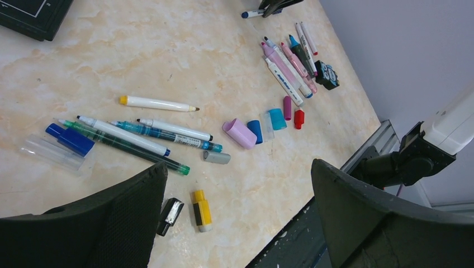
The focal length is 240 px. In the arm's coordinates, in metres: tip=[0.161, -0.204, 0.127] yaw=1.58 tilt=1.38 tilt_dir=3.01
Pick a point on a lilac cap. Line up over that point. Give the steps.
Lilac cap: at (234, 128)
Where the gripper would land: (165, 197)
Offset right in the image ≈ 0.066 m
Offset up in the image ≈ 0.089 m
Image right, in the arm's axes = (cos(yaw), sin(yaw)) = (cos(1.58), sin(1.58)) = (-0.009, 1.000)
Image up, in the arm's axes = (-sin(yaw), cos(yaw)) = (-1.000, -0.009)
Move = offset right × image right + offset up × image up = 0.066 × (-0.009, 1.000) + 0.089 × (-1.000, -0.009) = (-0.090, 0.065) m
Goal = tip + move = (0.161, -0.204) + (-0.090, 0.065) = (0.071, -0.139) m
Distance to move = √((-0.090)² + 0.065²) = 0.111 m
Lined up already (within 0.02 m)? 0.111 ≥ 0.02, so no
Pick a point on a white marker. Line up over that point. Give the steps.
White marker: at (110, 129)
Where the gripper would land: (165, 197)
Offset right in the image ≈ -0.064 m
Offset up in the image ≈ 0.049 m
Image right, in the arm's axes = (cos(yaw), sin(yaw)) = (cos(1.58), sin(1.58)) = (-0.009, 1.000)
Image up, in the arm's axes = (-sin(yaw), cos(yaw)) = (-1.000, -0.009)
Move = offset right × image right + offset up × image up = -0.064 × (-0.009, 1.000) + 0.049 × (-1.000, -0.009) = (-0.048, -0.064) m
Goal = tip + move = (0.161, -0.204) + (-0.048, -0.064) = (0.113, -0.268) m
Distance to move = √((-0.048)² + (-0.064)²) = 0.080 m
Lined up already (within 0.02 m)? 0.080 ≥ 0.02, so no
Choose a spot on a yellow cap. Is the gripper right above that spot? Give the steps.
Yellow cap: at (124, 99)
Where the gripper would land: (165, 197)
Offset right in the image ≈ -0.059 m
Offset up in the image ≈ 0.085 m
Image right, in the arm's axes = (cos(yaw), sin(yaw)) = (cos(1.58), sin(1.58)) = (-0.009, 1.000)
Image up, in the arm's axes = (-sin(yaw), cos(yaw)) = (-1.000, -0.009)
Move = offset right × image right + offset up × image up = -0.059 × (-0.009, 1.000) + 0.085 × (-1.000, -0.009) = (-0.084, -0.060) m
Goal = tip + move = (0.161, -0.204) + (-0.084, -0.060) = (0.077, -0.264) m
Distance to move = √((-0.084)² + (-0.060)²) = 0.103 m
Lined up (within 0.02 m)? 0.103 ≥ 0.02, so no
